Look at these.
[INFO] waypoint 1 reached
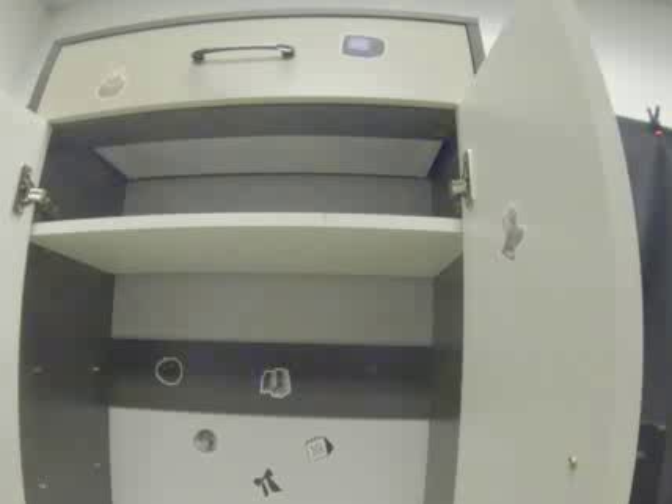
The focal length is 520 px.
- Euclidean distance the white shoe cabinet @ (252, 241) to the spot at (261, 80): 22 cm
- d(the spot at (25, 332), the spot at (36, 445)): 15 cm
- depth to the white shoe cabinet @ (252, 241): 57 cm
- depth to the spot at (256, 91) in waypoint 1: 55 cm
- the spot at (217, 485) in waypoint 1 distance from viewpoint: 65 cm
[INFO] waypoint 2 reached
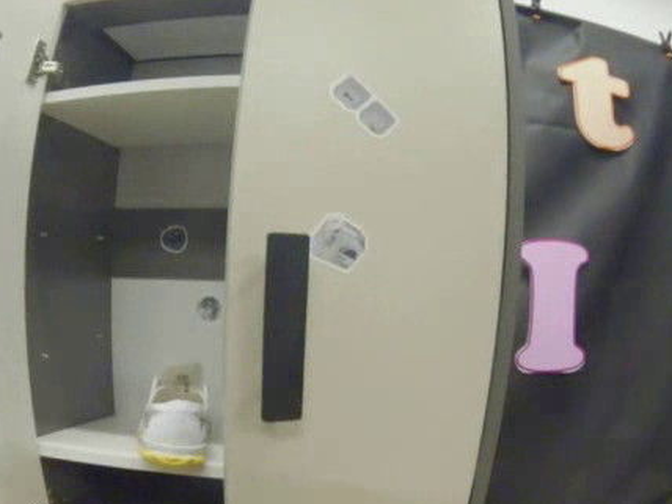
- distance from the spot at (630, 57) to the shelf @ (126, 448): 146 cm
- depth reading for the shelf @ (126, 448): 49 cm
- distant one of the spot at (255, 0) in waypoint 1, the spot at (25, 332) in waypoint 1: the spot at (255, 0) in waypoint 1
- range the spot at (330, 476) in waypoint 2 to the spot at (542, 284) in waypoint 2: 81 cm
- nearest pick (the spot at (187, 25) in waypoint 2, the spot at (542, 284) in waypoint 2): the spot at (187, 25) in waypoint 2
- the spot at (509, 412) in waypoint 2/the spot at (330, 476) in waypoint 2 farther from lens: the spot at (509, 412) in waypoint 2
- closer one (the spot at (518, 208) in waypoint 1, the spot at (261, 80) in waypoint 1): the spot at (518, 208) in waypoint 1
